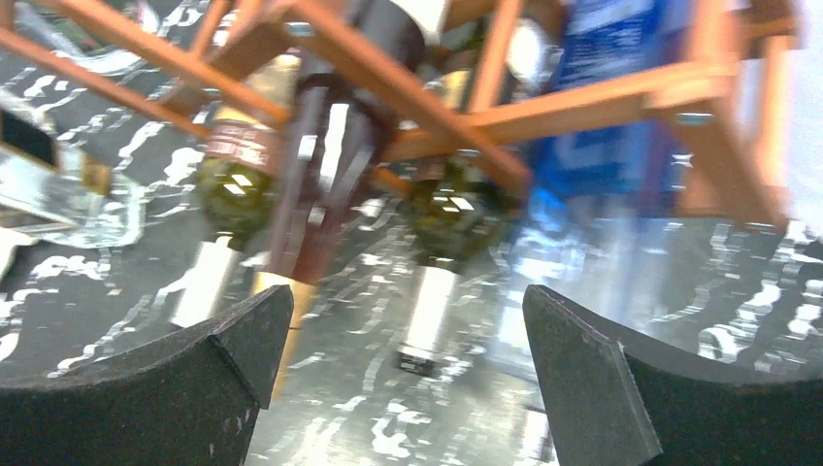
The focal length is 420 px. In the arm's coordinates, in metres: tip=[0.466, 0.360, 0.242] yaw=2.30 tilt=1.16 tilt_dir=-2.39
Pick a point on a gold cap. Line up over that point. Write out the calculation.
Gold cap: at (282, 292)
Where the gripper would land: (414, 323)
Offset right in the image: about -0.041 m
Offset up in the image: about -0.002 m
Image right, in the arm's axes = (cos(yaw), sin(yaw)) = (cos(2.30), sin(2.30)) = (-0.666, 0.746)
Image up, in the arm's axes = (-sin(yaw), cos(yaw)) = (-0.746, -0.666)
Move = offset right * image right + offset up * image up = -0.041 * (-0.666, 0.746) + (-0.002) * (-0.746, -0.666) = (0.029, -0.029) m
Goal = tip + move = (0.466, 0.360) + (0.029, -0.029) = (0.495, 0.331) m
Length of the move = sqrt(0.029^2 + (-0.029)^2) = 0.041 m
Lined up already (within 0.02 m)? 0.041 >= 0.02, so no
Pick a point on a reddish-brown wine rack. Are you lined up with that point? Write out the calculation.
Reddish-brown wine rack: at (436, 103)
Where the gripper would land: (414, 323)
Offset right in the image: about 0.012 m
Offset up in the image: about 0.093 m
Image right, in the arm's axes = (cos(yaw), sin(yaw)) = (cos(2.30), sin(2.30)) = (-0.666, 0.746)
Image up, in the arm's axes = (-sin(yaw), cos(yaw)) = (-0.746, -0.666)
Move = offset right * image right + offset up * image up = 0.012 * (-0.666, 0.746) + 0.093 * (-0.746, -0.666) = (-0.077, -0.053) m
Goal = tip + move = (0.466, 0.360) + (-0.077, -0.053) = (0.389, 0.307) m
Length of the move = sqrt((-0.077)^2 + (-0.053)^2) = 0.093 m
Lined up (within 0.02 m)? 0.093 >= 0.02, so no
